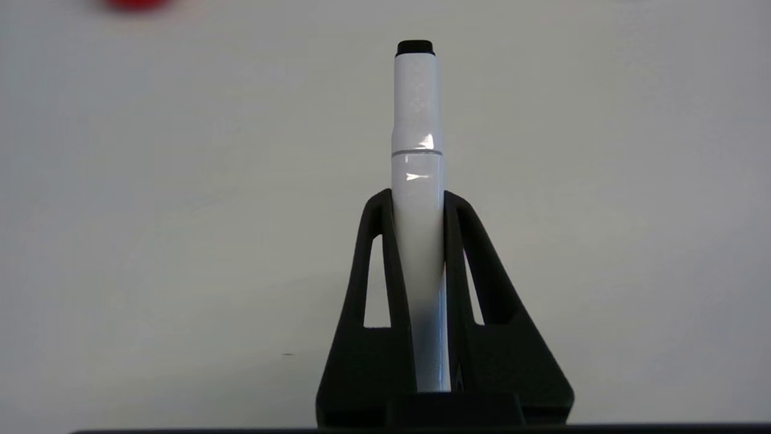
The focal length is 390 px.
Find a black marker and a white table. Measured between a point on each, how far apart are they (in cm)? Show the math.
Black marker: at (418, 181), depth ≈ 11.3 cm
White table: at (151, 241), depth ≈ 18.4 cm
Gap in the image plane ≈ 12.4 cm
Depth gap = 18.4 − 11.3 = 7.1 cm
Straight-line distance = √(gap in the image plane² + depth gap²) = √(12.4² + 7.1²) = 14.3 cm
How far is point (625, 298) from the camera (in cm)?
19.4
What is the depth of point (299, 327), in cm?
17.8
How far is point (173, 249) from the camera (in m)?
0.184
